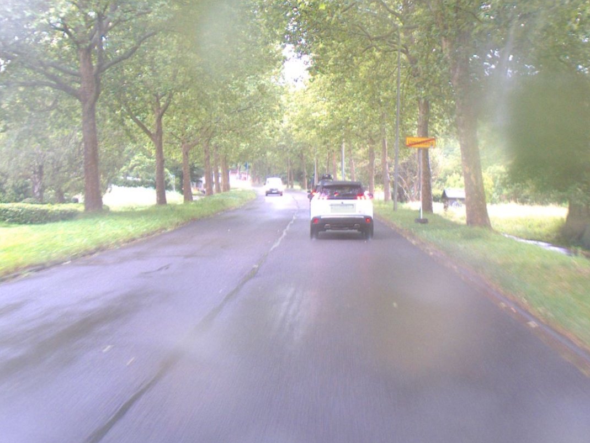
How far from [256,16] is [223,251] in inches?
590

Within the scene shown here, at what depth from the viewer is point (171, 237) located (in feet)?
83.1

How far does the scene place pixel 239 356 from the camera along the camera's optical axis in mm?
8111

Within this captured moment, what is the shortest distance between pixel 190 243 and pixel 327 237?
363cm

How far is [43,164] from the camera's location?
56.9m

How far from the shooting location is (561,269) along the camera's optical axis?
1371 centimetres

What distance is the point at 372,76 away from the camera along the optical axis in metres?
51.5

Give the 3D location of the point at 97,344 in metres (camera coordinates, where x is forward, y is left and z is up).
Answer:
(8.60, 1.83, -1.10)

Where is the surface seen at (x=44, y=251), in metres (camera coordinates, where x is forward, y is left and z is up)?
(17.80, 4.82, -0.55)

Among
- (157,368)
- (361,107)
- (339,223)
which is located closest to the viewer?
(157,368)

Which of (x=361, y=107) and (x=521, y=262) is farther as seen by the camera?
(x=361, y=107)

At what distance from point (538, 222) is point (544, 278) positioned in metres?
40.5

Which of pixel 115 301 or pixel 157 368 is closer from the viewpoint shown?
pixel 157 368

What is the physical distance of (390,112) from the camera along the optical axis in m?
50.8

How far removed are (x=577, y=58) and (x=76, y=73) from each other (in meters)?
20.1

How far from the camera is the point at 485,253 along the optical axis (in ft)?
55.4

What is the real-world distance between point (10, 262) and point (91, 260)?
263 cm

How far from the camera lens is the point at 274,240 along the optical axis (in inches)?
945

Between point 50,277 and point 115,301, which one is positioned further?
point 50,277

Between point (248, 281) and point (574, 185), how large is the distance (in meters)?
24.8

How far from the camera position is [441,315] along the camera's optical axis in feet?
34.3

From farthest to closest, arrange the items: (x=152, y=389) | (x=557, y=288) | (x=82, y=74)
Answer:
(x=82, y=74)
(x=557, y=288)
(x=152, y=389)

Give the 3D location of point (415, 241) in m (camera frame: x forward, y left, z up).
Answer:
(22.87, -3.10, -0.50)
